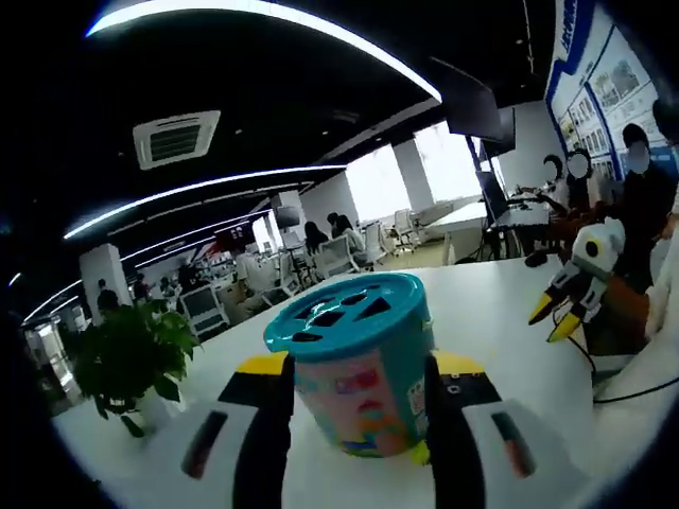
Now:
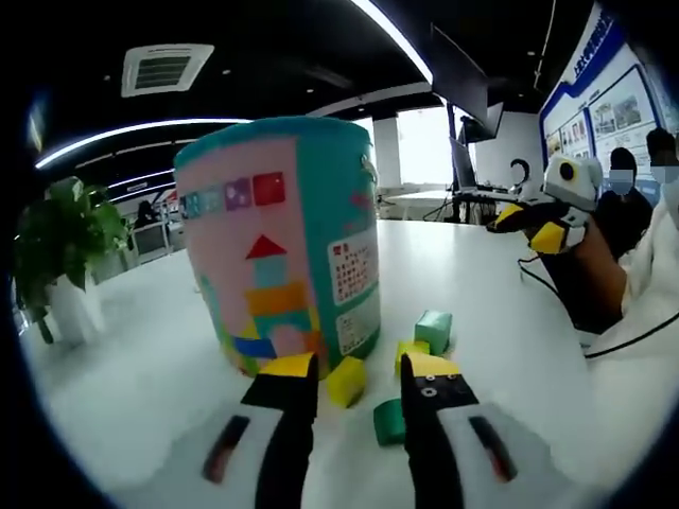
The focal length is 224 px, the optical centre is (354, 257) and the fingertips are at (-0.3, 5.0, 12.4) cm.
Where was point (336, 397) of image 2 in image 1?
[417, 461]
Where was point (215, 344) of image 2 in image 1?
[315, 431]
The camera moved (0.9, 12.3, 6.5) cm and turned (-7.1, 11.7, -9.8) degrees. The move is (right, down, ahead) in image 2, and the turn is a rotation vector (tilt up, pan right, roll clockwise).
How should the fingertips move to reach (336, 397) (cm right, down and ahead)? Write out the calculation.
Match in image 1: (417, 461)
Lens distortion: too large to triangulate
Depth by eye ≈ 14.1 cm
Right of the camera ≈ -1.3 cm
Down from the camera ≈ 10.2 cm
Offset = (right, down, depth) - fingertips = (-1.3, 10.2, 14.1) - (-0.3, 5.0, 12.4) = (-1.0, 5.2, 1.7) cm
Would closing now pinch that exact spot? no
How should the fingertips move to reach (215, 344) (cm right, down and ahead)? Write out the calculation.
Match in image 1: (315, 431)
Lens distortion: too large to triangulate
Depth by eye ≈ 21.5 cm
Right of the camera ≈ -16.5 cm
Down from the camera ≈ 10.3 cm
Offset = (right, down, depth) - fingertips = (-16.5, 10.3, 21.5) - (-0.3, 5.0, 12.4) = (-16.2, 5.3, 9.1) cm
Would closing now pinch that exact spot? no
